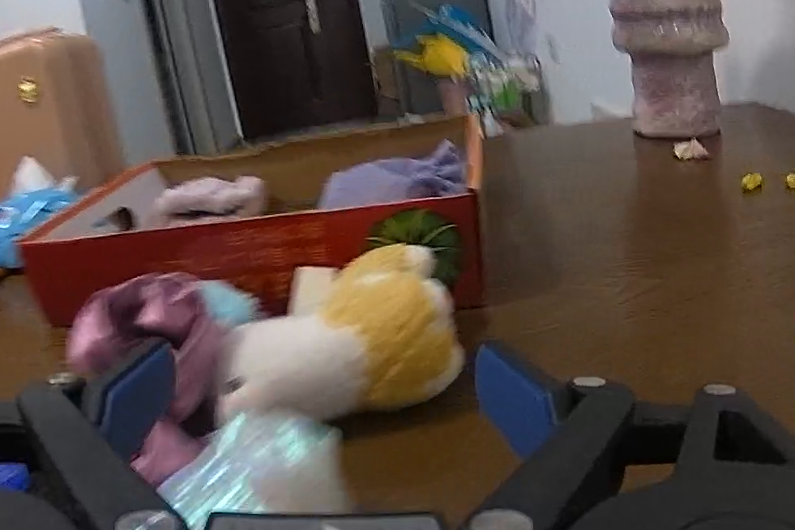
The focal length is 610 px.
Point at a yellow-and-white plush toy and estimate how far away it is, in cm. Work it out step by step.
Location: (377, 344)
Opposite edges: (225, 368), (451, 313)
Size in pixels = √((451 − 225)² + (368 − 313)²) = 233 px
Actual size ≈ 10.1 cm
Distance from the camera = focal length × actual size / size in pixels = 610 × 10.1 / 233 = 26.4 cm
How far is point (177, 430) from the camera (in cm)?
22.5
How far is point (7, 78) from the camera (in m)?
0.631
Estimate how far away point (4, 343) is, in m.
0.408
